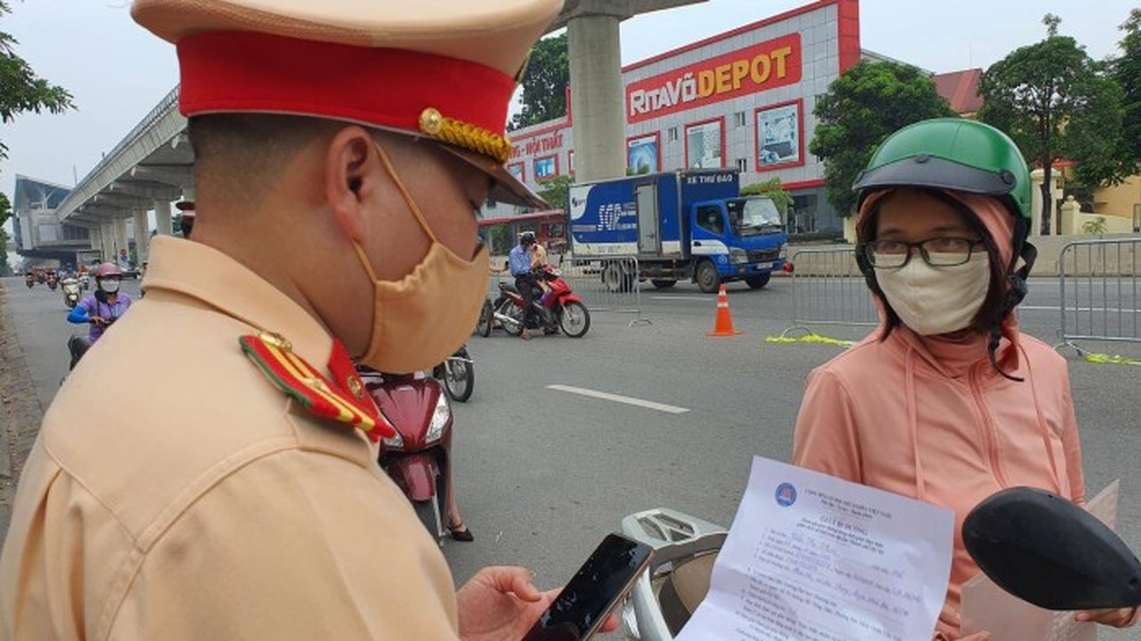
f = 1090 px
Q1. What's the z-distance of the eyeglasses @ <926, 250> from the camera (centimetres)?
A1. 133.3 cm

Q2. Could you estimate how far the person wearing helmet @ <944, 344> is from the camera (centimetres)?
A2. 131.3 cm

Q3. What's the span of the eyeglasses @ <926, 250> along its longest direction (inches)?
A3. 5.7 in

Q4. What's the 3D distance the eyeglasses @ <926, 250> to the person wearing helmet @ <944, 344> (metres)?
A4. 0.118 m

